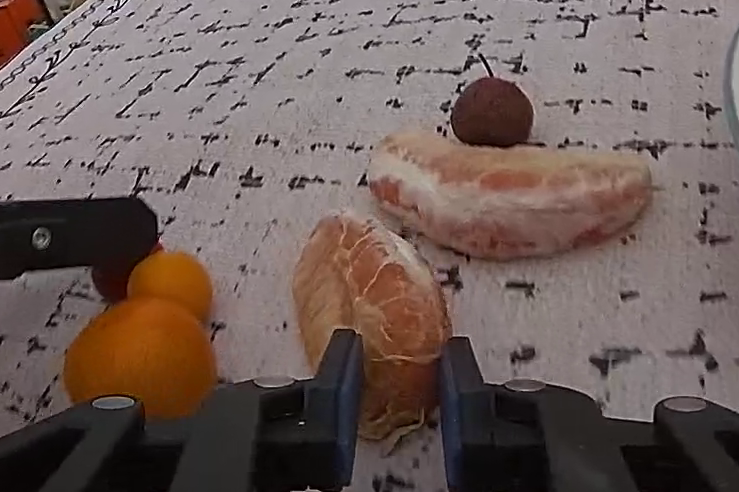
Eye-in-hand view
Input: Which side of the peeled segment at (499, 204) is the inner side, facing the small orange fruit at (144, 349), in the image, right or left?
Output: left
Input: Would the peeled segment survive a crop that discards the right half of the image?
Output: no
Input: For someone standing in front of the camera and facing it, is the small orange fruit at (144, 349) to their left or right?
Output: right
